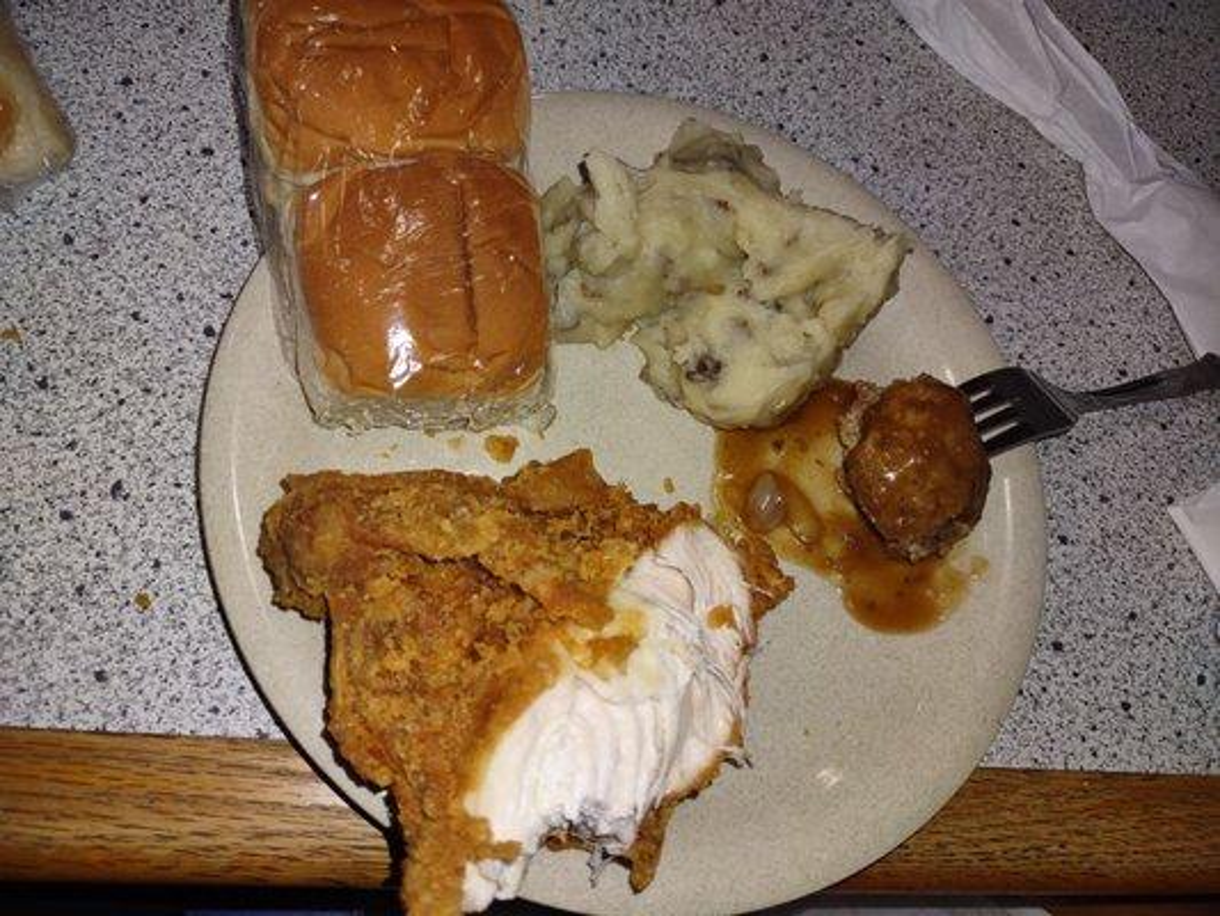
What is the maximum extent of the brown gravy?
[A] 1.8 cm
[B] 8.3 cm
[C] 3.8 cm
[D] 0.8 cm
B
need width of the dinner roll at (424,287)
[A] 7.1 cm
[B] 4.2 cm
A
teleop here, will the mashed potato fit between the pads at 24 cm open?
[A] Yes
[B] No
A
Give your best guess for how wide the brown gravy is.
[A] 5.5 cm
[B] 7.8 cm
A
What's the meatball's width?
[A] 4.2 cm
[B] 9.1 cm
A
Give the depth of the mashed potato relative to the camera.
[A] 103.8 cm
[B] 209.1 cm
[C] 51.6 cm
C
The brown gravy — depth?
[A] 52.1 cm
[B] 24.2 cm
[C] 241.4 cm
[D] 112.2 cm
A
